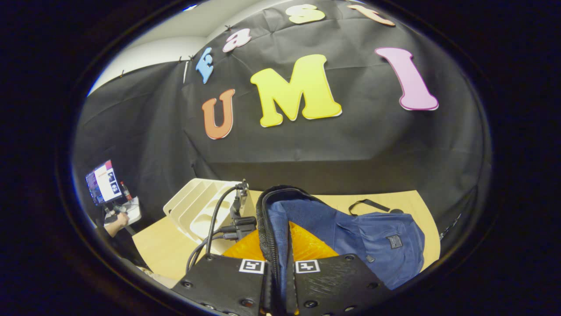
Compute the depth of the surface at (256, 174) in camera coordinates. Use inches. Approximately 27.0 in
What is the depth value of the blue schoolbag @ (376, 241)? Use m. Approximately 0.213 m
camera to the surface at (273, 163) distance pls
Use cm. Approximately 61.6 cm
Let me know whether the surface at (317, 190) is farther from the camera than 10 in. Yes
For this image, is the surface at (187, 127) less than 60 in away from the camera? Yes
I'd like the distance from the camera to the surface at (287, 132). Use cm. Approximately 55.0 cm
